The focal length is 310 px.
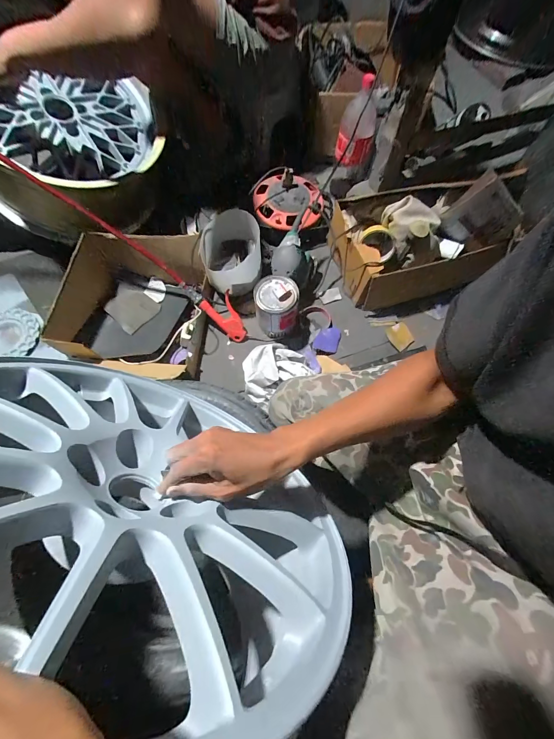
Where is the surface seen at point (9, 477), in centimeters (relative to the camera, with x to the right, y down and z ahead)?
(-22.4, 9.0, 25.8)

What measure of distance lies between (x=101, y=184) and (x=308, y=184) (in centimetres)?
54.9

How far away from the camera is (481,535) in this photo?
1.152 ft

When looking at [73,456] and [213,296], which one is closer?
[73,456]

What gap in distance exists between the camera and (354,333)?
83.0 cm

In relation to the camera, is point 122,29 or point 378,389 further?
point 122,29

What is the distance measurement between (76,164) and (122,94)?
9.00 inches

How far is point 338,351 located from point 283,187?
49.3cm

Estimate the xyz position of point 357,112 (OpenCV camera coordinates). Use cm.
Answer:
(20.4, -65.1, 78.4)

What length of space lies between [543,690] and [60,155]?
1.15 meters

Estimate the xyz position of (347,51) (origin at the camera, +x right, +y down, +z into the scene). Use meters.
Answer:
(0.212, -0.957, 0.931)

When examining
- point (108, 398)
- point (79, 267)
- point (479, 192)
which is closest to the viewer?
point (108, 398)

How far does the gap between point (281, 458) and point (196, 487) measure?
0.10m

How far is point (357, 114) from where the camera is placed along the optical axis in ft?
2.61

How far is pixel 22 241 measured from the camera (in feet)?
2.91

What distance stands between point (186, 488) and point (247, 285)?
1.911 ft

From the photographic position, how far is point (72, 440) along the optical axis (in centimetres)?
32.9

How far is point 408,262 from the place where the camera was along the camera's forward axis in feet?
2.46

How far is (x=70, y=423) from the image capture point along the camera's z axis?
1.223 feet

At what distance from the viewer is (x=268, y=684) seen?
0.23 m

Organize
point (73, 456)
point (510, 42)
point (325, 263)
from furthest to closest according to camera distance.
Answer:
1. point (510, 42)
2. point (325, 263)
3. point (73, 456)

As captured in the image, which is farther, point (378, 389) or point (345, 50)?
point (345, 50)

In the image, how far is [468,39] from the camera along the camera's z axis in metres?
0.96
